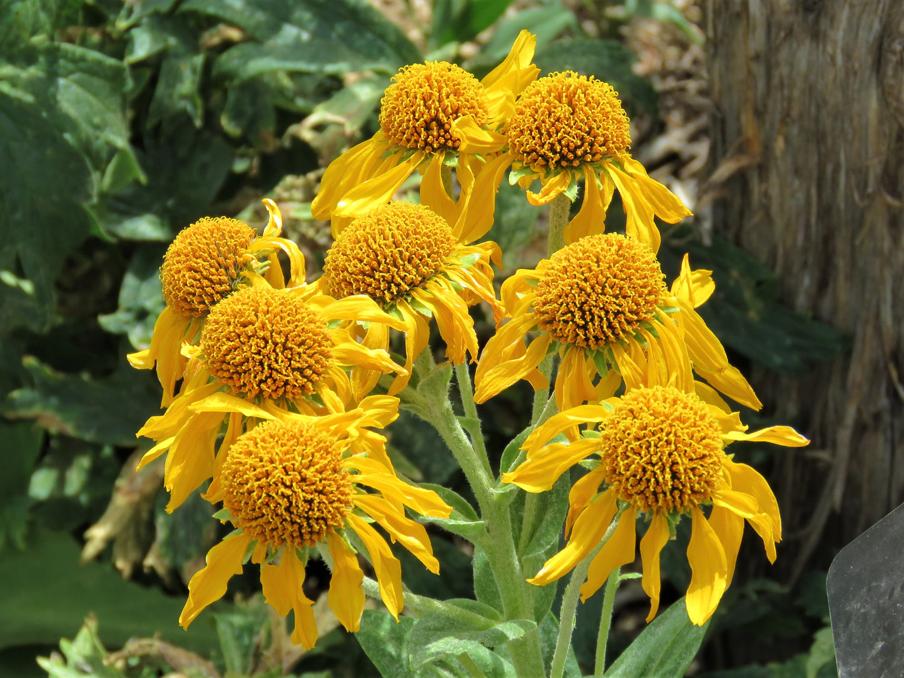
<question>Looking at this photo, what's the depth of the green leaf at pixel (461, 635)? Measure in mm.</question>
<answer>Its depth is about 254 mm.</answer>
<question>What's the distance from my viewpoint to the yellow flower at pixel (654, 486)? Measure in mm.</question>
<answer>The yellow flower at pixel (654, 486) sits about 231 mm away.</answer>
<question>How much is the distance from the yellow flower at pixel (654, 486) to the flower disc floret at pixel (599, 290)? Measure in mm.</question>
<answer>Just about 36 mm.</answer>
<question>camera to the flower disc floret at pixel (599, 290) distance pls
Measure in mm.</question>
<answer>It's about 242 mm away.</answer>
<question>How far into the scene is the yellow ray petal at pixel (704, 570), counting from the camera? Measure in mm.</question>
<answer>235 mm, roughly.</answer>
<question>Which one's nearer, the spot at pixel (868, 157) or the spot at pixel (293, 441)?</question>
<answer>the spot at pixel (293, 441)</answer>
<question>What's the depth to the spot at pixel (544, 338)? Measure in mm.</question>
<answer>It's 249 mm away.</answer>
